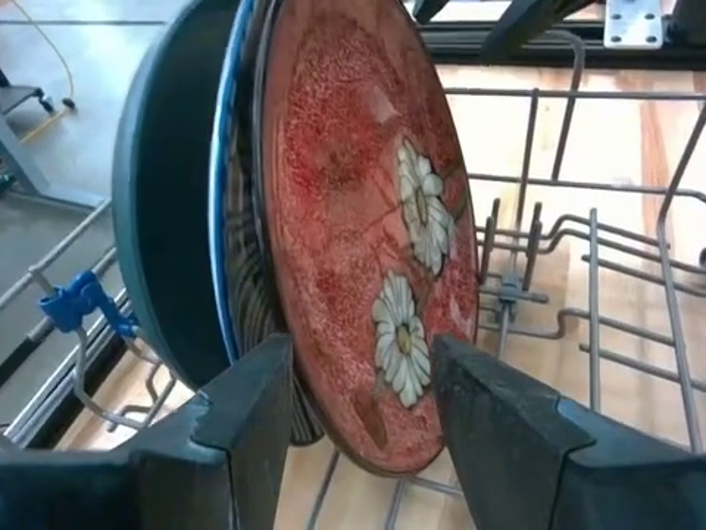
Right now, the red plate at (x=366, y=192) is 0.110 meters from the gripper tips.
